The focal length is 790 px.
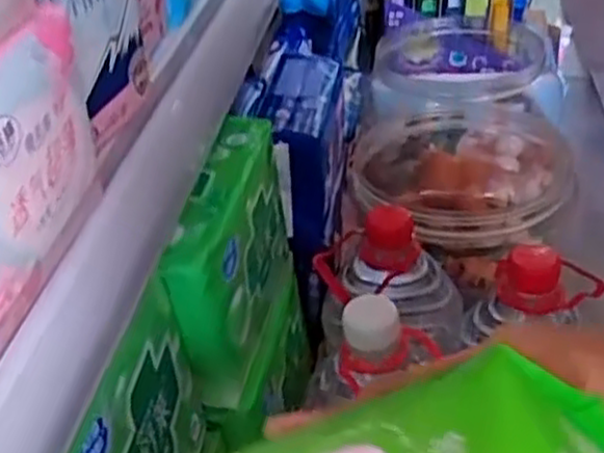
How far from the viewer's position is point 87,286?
0.338 meters

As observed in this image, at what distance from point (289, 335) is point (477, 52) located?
0.537 metres

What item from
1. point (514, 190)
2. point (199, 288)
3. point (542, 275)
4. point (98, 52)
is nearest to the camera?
point (98, 52)

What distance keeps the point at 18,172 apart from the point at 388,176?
665 millimetres

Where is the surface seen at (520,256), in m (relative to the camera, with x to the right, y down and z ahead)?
(0.136, 0.018, 0.483)

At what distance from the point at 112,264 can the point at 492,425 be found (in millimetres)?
256

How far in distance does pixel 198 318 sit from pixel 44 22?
18.6cm

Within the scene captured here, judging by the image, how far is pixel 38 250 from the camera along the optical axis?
293 millimetres

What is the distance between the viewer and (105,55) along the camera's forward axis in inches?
14.57

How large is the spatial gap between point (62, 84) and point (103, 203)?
0.071m

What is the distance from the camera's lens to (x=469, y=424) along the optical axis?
13.5 centimetres

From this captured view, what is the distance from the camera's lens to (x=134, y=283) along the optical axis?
372 millimetres

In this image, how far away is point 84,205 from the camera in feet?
1.113

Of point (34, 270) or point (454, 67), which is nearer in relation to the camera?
point (34, 270)

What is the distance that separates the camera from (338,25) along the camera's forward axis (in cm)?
87.4

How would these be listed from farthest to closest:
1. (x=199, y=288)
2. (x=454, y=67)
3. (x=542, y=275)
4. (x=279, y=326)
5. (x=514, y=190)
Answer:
(x=454, y=67) > (x=514, y=190) > (x=279, y=326) > (x=542, y=275) > (x=199, y=288)

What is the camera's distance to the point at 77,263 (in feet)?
1.086

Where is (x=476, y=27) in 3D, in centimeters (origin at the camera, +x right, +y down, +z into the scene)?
(21.0, -23.9, 93.5)

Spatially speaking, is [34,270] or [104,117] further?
[104,117]

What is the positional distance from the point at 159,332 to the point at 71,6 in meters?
0.157

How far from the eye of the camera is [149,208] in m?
0.403

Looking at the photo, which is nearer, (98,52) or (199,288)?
(98,52)

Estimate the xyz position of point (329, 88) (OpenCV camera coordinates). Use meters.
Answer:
(0.023, -0.115, 0.654)
